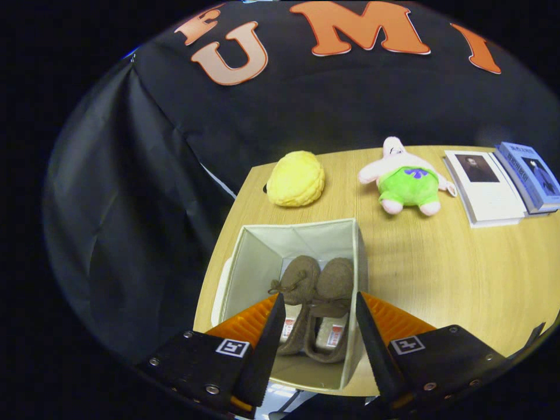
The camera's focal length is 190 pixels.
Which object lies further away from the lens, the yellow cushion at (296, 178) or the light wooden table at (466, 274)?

yellow cushion

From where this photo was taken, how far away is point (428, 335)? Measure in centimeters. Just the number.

5.1

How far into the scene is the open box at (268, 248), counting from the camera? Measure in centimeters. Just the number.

36.4

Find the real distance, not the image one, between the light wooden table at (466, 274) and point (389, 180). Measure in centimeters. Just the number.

28.0

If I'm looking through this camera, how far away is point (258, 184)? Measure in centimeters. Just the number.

70.3

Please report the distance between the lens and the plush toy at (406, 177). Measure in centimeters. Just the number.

30.5

